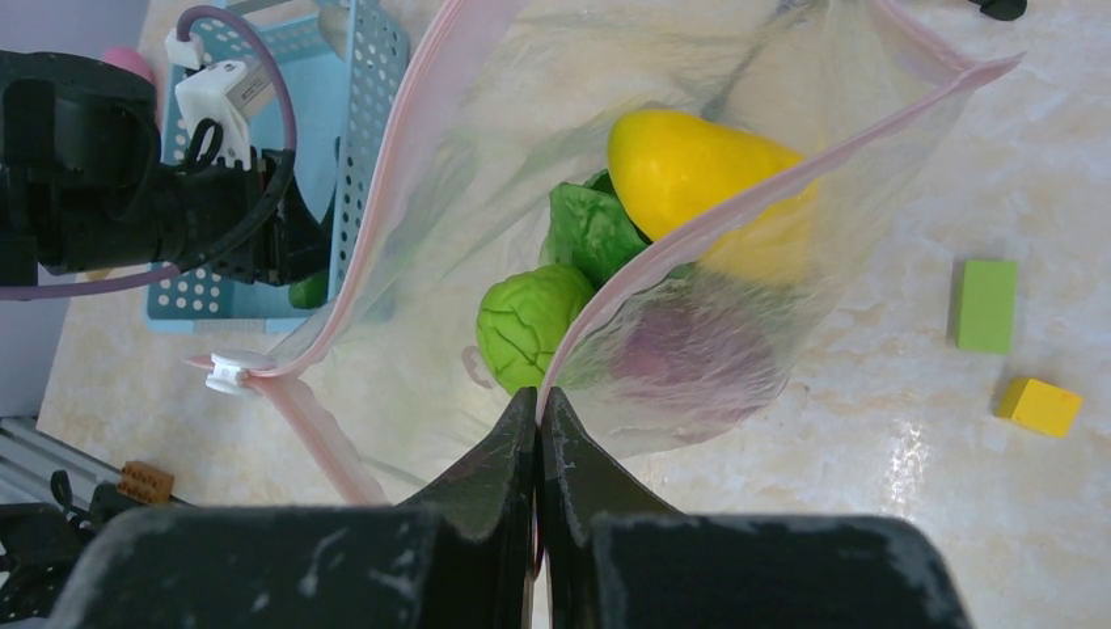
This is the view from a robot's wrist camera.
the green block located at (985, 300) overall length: 5.4 centimetres.
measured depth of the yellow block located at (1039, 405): 30.6 centimetres.
